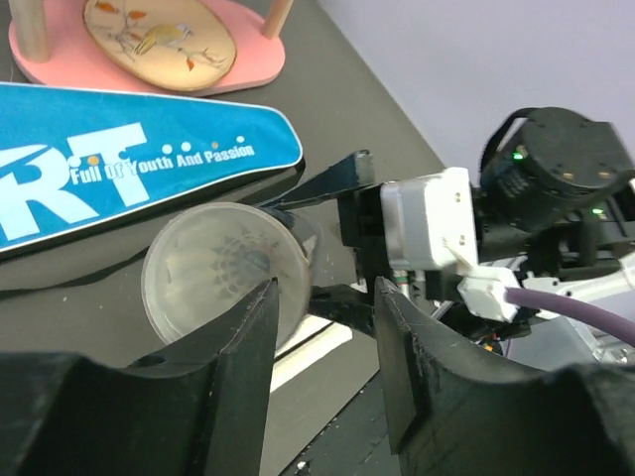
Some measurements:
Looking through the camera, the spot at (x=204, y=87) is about 54.7 cm away.
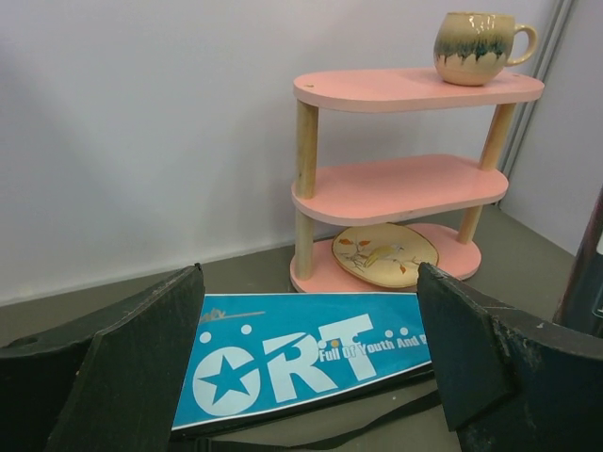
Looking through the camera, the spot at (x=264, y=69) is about 62.5 cm away.
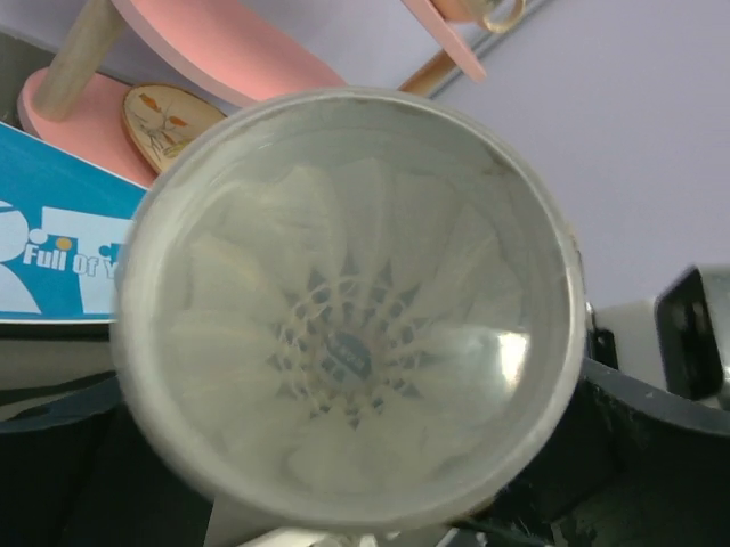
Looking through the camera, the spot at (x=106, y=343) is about 38.8 cm away.
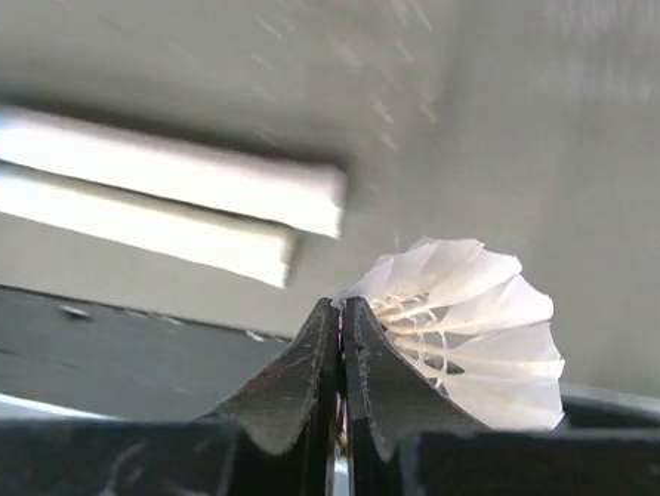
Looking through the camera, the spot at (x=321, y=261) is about 30.9 cm away.
